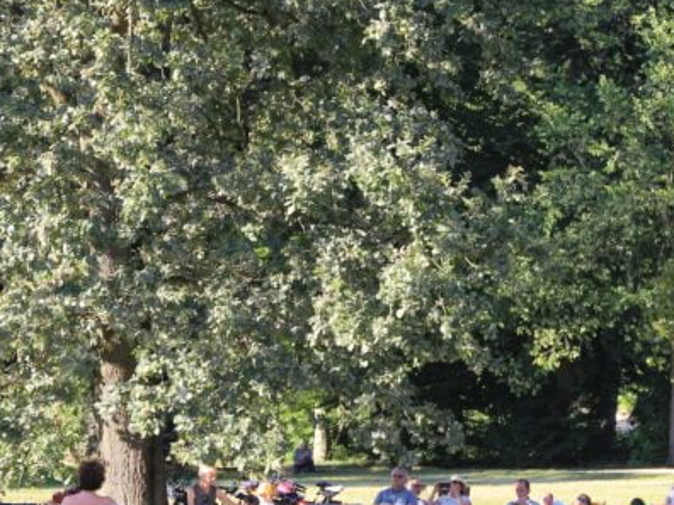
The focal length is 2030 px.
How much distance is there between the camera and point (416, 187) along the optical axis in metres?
19.2

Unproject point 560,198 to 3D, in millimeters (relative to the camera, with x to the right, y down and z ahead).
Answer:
(4159, -1010, 37555)

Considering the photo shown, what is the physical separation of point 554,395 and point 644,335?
400 centimetres

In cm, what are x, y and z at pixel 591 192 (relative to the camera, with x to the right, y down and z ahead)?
(474, -111, 3763)

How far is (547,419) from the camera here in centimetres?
4240

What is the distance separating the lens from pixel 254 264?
20023mm

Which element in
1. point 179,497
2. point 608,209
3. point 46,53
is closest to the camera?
point 46,53

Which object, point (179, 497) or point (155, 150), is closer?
point (155, 150)

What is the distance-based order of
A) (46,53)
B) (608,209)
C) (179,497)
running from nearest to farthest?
(46,53) → (179,497) → (608,209)

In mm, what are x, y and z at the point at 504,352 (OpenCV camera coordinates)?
(3262, 1958, 39459)

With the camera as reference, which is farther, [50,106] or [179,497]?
[179,497]

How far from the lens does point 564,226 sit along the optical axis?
127 feet

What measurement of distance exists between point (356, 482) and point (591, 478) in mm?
4394

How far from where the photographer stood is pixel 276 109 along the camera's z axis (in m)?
21.4

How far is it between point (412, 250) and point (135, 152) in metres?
2.79

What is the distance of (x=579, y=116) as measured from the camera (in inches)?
1518

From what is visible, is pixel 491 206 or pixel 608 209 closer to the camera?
pixel 491 206

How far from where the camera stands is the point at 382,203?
19290 mm

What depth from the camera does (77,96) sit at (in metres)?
19.1

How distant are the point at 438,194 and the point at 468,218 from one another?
75 cm

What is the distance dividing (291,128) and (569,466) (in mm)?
22623

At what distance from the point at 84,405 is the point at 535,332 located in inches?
769

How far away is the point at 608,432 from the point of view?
141ft
